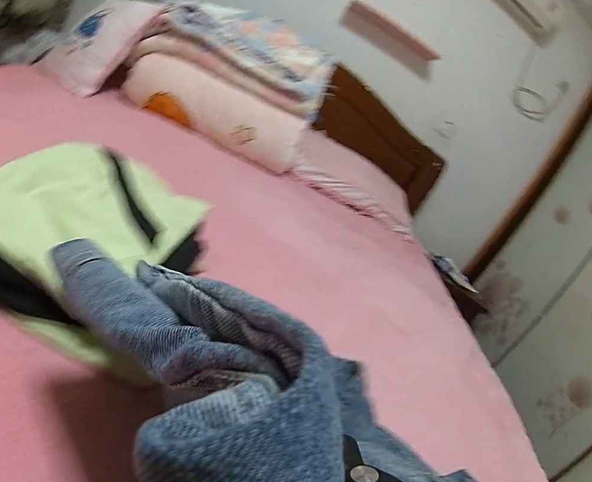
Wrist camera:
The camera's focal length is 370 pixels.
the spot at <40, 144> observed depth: 21 inches
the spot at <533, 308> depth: 60 inches
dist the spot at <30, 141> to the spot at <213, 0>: 56 inches
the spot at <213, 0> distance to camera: 60 inches
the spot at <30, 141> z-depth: 20 inches
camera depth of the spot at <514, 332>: 61 inches
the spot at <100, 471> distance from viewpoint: 7 inches
